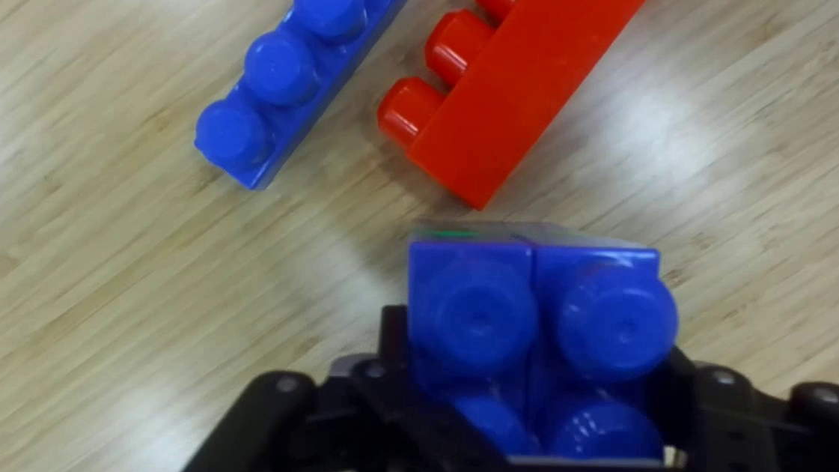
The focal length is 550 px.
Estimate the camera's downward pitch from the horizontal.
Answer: 85 deg
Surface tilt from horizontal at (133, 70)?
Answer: 0 deg
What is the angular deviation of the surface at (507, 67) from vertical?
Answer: 89 deg
